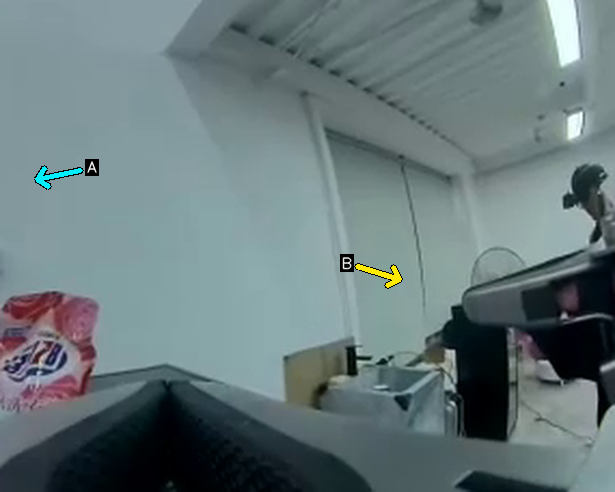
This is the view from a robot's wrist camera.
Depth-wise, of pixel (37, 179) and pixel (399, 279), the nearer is pixel (37, 179).
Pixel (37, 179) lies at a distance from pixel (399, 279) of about 3.5 m.
